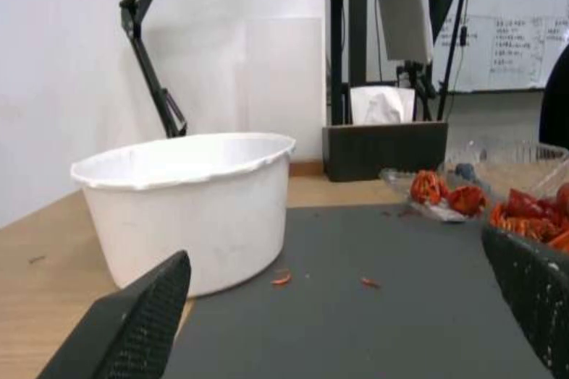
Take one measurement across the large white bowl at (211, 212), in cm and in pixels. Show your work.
Actual size ≈ 17.9 cm
Edges: (96, 230), (285, 202)
Apparent size = sqrt((285 - 96)^2 + (230 - 202)^2) = 191 px
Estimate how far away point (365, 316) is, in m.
0.295
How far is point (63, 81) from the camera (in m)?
0.739
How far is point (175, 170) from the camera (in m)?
0.471
